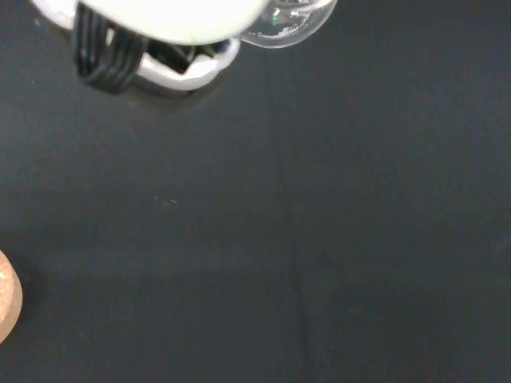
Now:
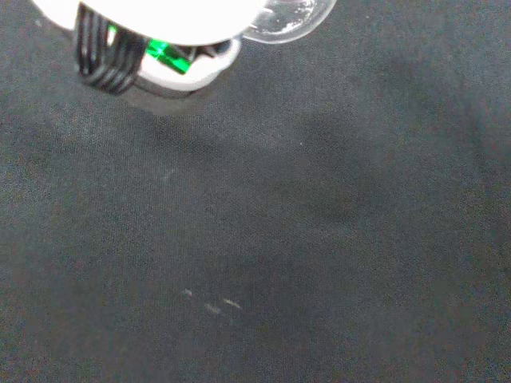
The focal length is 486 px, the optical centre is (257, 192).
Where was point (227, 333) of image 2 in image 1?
[174, 211]
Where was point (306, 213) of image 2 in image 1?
[207, 168]
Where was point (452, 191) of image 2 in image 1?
[269, 160]
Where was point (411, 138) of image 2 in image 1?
[253, 139]
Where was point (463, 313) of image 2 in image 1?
[270, 206]
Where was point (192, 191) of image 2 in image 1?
[158, 158]
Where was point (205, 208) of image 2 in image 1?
[164, 165]
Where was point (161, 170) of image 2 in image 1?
[145, 150]
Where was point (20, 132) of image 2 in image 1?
[84, 134]
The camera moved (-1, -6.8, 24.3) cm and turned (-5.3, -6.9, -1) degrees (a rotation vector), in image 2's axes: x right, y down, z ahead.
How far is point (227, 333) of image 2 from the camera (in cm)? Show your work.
Match in image 1: (174, 211)
Lens distortion: small
With the camera's turn undone = (174, 211) rotated by (5.3, 6.9, 1) degrees = (233, 165)
Shift in y = 165 - 333 = -168 px
Pixels from centre = 165 - 192 = -27 px
Depth = (focal length * move down - pixels from centre * move ahead) / shift = (486 * (-6.8) - (-27) * 24.3) / (-168) = (-3304.8 - (-656.1)) / (-168) = -2648.7 / (-168) = 15.8 cm
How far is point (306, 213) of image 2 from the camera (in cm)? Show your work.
Match in image 1: (207, 168)
Lens distortion: small
With the camera's turn undone = (207, 168) rotated by (5.3, 6.9, 1) degrees = (266, 122)
Shift in y = 122 - 213 = -91 px
Pixels from centre = 122 - 192 = -70 px
Depth = (focal length * move down - pixels from centre * move ahead) / shift = (486 * (-6.8) - (-70) * 24.3) / (-91) = (-3304.8 - (-1701)) / (-91) = -1603.8 / (-91) = 17.6 cm
